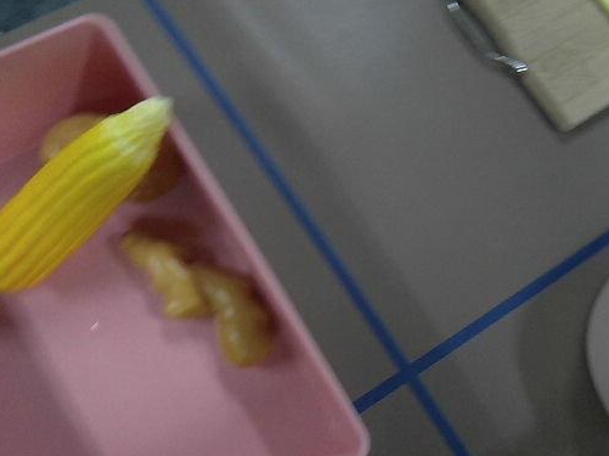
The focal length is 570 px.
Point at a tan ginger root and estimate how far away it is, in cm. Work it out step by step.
Location: (158, 259)
Opposite edges: (140, 233), (195, 316)
Size in the image = sqrt((195 - 140)^2 + (316 - 233)^2) = 100 px
Physical size ≈ 7.5 cm
Distance = focal length * physical size / size in the image = 570 * 7.5 / 100 = 42.8 cm
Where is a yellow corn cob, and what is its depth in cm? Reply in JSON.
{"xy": [77, 190], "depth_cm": 34.1}
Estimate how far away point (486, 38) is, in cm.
50.1
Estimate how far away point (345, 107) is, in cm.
47.2
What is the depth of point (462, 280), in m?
0.456
